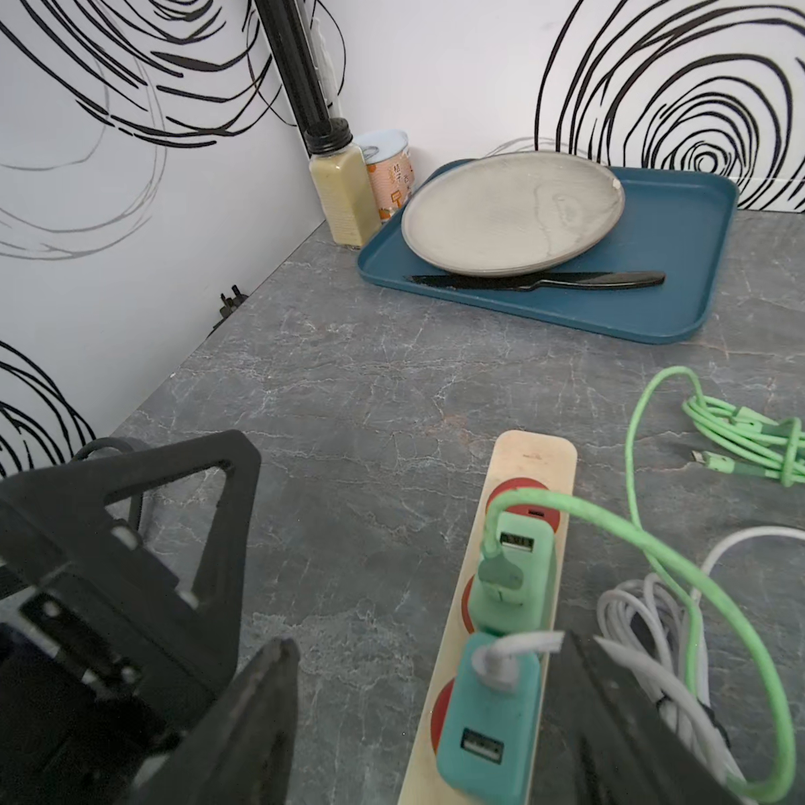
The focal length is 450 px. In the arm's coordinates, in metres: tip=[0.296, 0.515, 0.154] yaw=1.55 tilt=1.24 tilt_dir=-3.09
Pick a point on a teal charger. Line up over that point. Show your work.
Teal charger: at (486, 724)
Where the gripper would land: (467, 719)
Gap right in the picture ≈ 0.006 m
Gap up in the picture ≈ -0.001 m
Picture right, in the arm's axes = (cos(yaw), sin(yaw)) = (cos(1.55), sin(1.55)) = (0.021, 1.000)
Picture up, in the arm's axes = (-sin(yaw), cos(yaw)) = (-1.000, 0.021)
Move = gap right · picture right + gap up · picture up = 0.006 · (0.021, 1.000) + (-0.001) · (-1.000, 0.021) = (0.001, 0.006) m
Goal = tip + move = (0.296, 0.515) + (0.001, 0.006) = (0.297, 0.521) m
Distance to move = √(0.001² + 0.006²) = 0.006 m
Lined up before moving (within 0.02 m)? 0.006 < 0.02, so yes
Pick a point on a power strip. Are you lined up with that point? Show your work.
Power strip: at (532, 466)
Where the gripper would land: (467, 719)
Gap right in the picture ≈ 0.035 m
Gap up in the picture ≈ 0.117 m
Picture right, in the arm's axes = (cos(yaw), sin(yaw)) = (cos(1.55), sin(1.55)) = (0.021, 1.000)
Picture up, in the arm's axes = (-sin(yaw), cos(yaw)) = (-1.000, 0.021)
Move = gap right · picture right + gap up · picture up = 0.035 · (0.021, 1.000) + 0.117 · (-1.000, 0.021) = (-0.116, 0.037) m
Goal = tip + move = (0.296, 0.515) + (-0.116, 0.037) = (0.180, 0.552) m
Distance to move = √((-0.116)² + 0.037²) = 0.122 m
Lined up (within 0.02 m)? 0.122 ≥ 0.02, so no
